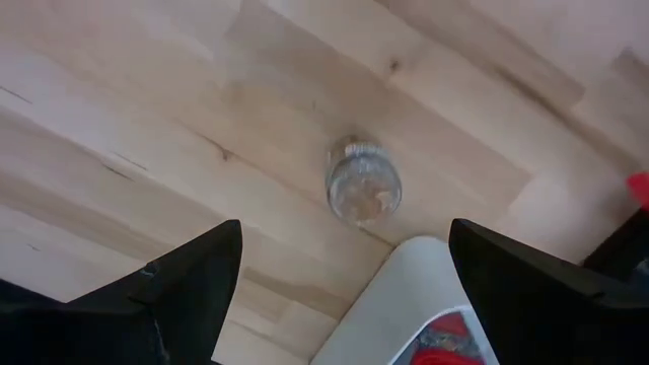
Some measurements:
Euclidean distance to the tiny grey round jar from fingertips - 0.060 meters
